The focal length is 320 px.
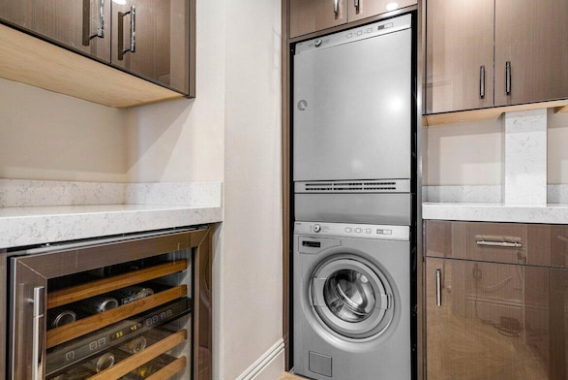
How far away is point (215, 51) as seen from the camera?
4.92ft

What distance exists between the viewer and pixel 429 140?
216 centimetres

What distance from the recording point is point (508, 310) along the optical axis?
1454mm

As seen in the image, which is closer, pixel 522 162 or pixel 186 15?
pixel 186 15

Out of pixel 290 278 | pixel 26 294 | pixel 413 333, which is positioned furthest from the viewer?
pixel 290 278

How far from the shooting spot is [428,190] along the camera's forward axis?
2154mm

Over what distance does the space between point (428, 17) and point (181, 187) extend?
161 cm

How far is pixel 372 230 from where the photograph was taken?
1.72m

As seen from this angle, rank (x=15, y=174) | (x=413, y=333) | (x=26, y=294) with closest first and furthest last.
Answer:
(x=26, y=294), (x=15, y=174), (x=413, y=333)

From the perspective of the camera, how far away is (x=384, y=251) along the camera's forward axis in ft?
5.53

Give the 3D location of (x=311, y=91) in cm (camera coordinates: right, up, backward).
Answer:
(16, 58, -191)

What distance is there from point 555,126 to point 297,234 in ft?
5.40

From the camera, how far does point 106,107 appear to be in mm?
1767

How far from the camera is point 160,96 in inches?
61.9

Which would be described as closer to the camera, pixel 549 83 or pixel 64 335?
pixel 64 335

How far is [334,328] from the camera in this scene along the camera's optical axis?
6.03 feet

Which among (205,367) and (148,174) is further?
(148,174)

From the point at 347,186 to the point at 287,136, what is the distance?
48cm

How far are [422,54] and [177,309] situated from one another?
1.65 metres

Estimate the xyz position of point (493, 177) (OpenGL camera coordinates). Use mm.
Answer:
(1313, 76, -2010)

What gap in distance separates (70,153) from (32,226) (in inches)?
36.5

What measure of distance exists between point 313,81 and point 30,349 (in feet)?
5.61

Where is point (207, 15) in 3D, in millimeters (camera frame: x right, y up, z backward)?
(-358, 819, -1521)
